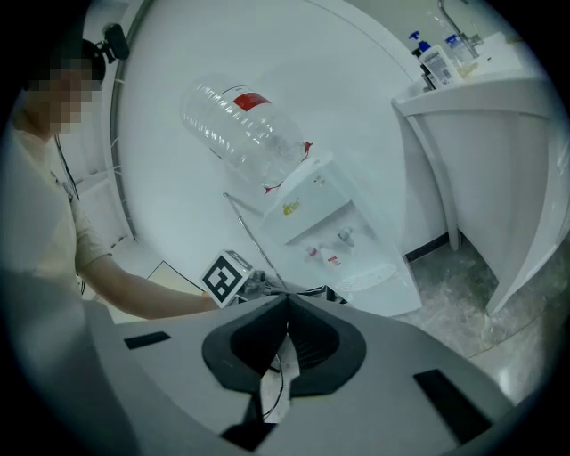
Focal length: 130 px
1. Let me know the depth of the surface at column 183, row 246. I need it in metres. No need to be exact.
It's roughly 1.38 metres from the lens.
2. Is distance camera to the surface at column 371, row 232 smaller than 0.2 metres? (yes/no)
No.
